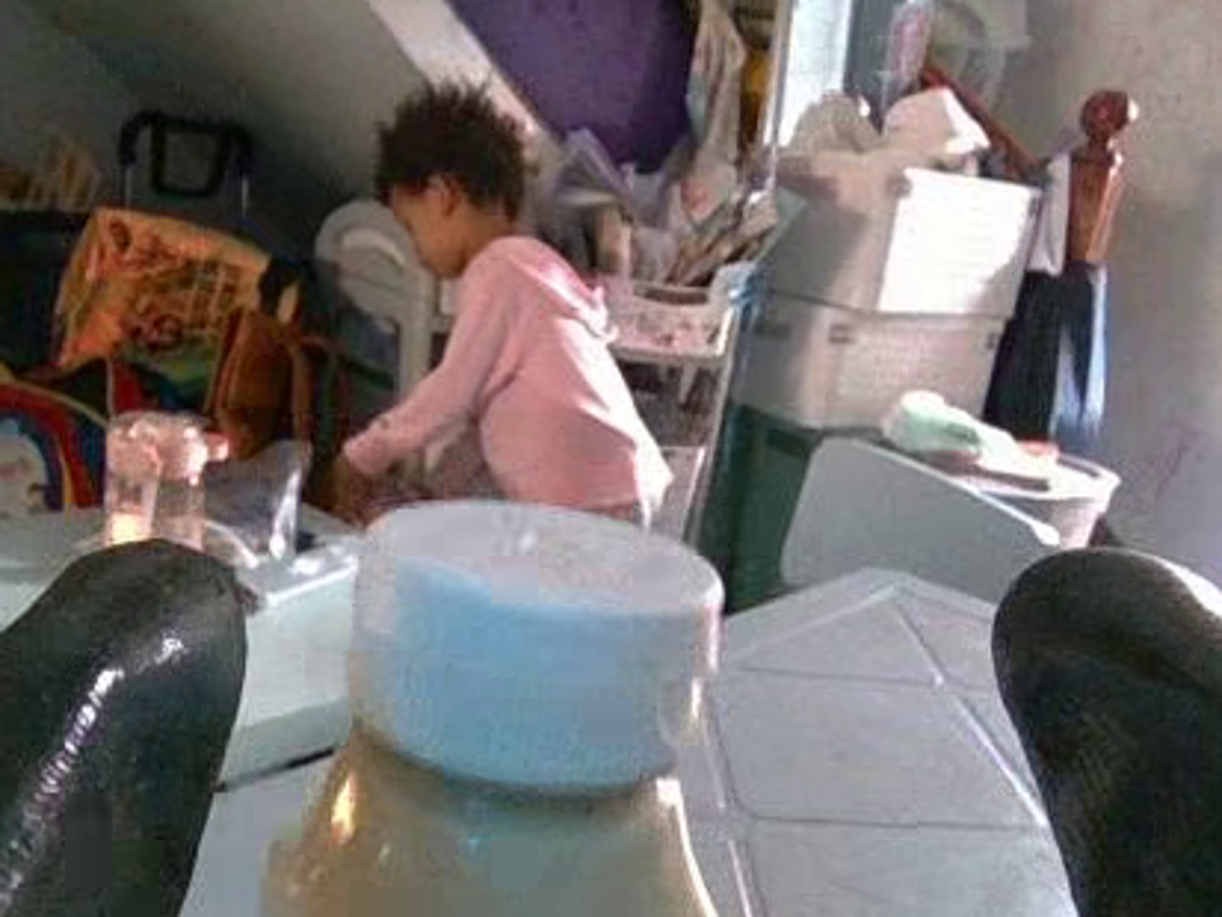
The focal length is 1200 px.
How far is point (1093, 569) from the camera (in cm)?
9.3
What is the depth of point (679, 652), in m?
0.098
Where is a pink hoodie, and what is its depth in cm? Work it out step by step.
Position in the image: (528, 371)
Opposite edges: (445, 353), (658, 496)
Size in the image = √((658 - 445)² + (496 - 353)²) = 257 px
Physical size ≈ 29.9 cm
Distance from the camera = focal length · physical size / size in the image = 1200 · 29.9 / 257 = 139.6 cm
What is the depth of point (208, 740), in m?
0.090
